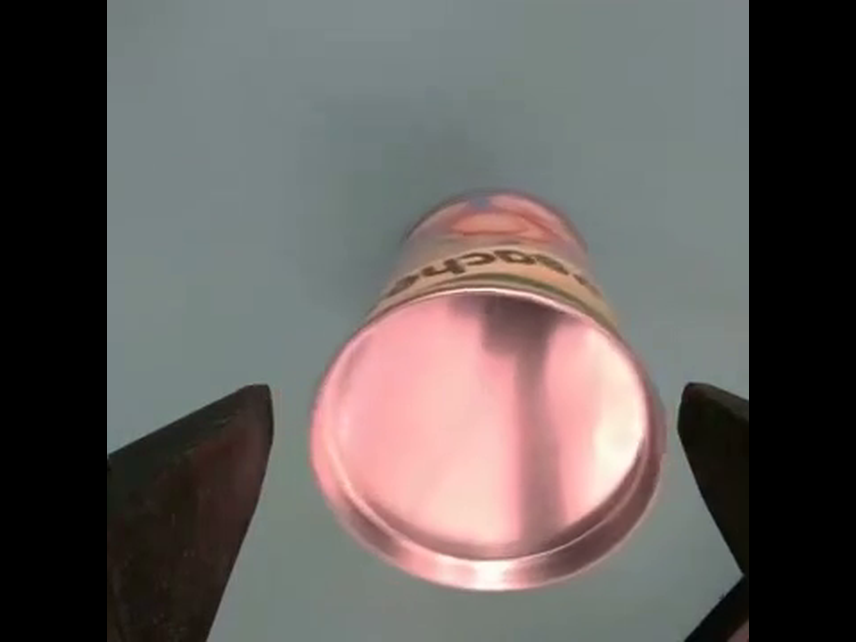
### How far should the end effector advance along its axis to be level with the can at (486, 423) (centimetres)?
Approx. 1.8 cm.

